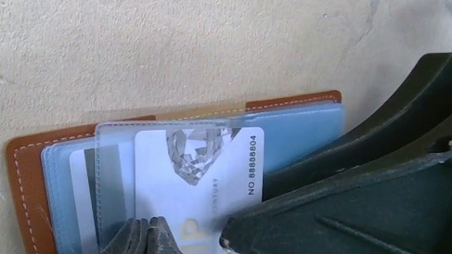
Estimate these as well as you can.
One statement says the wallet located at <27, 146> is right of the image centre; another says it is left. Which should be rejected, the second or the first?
The first

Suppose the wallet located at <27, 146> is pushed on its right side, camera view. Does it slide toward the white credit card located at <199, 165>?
No

